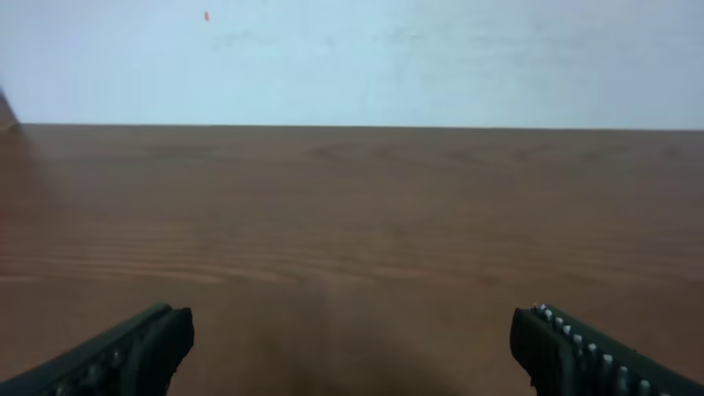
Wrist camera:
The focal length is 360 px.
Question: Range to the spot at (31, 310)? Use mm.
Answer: 283 mm

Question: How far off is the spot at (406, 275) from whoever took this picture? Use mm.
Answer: 321 mm

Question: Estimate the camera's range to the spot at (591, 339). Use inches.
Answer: 2.9 in

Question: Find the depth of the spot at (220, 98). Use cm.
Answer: 57.7 cm

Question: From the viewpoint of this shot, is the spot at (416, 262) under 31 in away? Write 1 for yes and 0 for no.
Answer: 1

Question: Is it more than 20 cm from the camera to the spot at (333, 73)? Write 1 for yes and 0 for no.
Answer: 1

